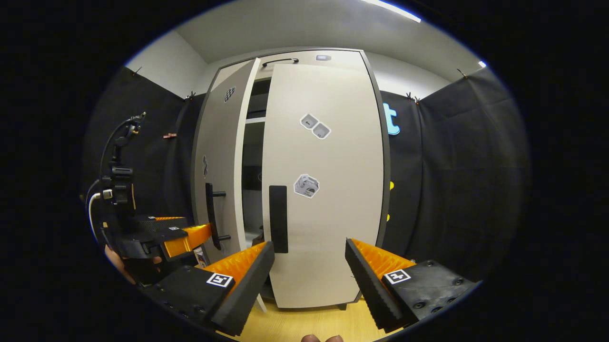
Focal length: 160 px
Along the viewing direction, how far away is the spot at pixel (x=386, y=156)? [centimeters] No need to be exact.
30 cm
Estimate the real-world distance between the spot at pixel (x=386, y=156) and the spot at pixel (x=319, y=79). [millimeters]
262 mm
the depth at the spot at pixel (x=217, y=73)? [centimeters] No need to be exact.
35 cm
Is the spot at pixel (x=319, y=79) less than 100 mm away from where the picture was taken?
nope
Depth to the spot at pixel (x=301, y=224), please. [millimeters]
292 mm
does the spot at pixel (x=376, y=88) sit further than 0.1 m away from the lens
yep
